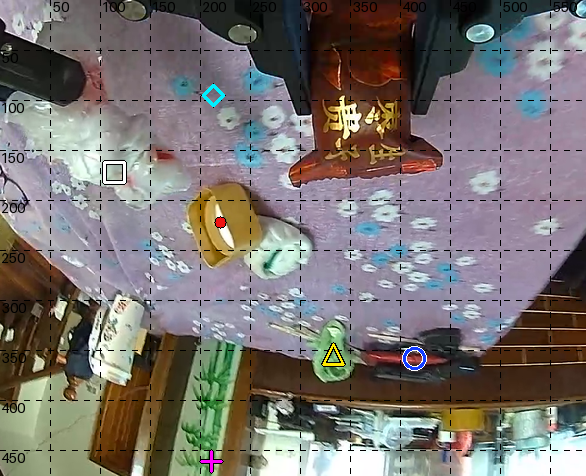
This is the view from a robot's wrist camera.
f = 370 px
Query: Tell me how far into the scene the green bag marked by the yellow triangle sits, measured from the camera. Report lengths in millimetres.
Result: 615
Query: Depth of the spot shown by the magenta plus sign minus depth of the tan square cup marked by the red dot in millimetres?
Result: 635
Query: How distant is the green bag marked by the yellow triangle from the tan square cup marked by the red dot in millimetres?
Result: 394
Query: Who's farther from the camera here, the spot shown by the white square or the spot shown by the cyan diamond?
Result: spot shown by the cyan diamond
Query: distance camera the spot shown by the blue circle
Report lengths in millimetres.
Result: 574
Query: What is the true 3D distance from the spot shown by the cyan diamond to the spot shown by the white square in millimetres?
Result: 133
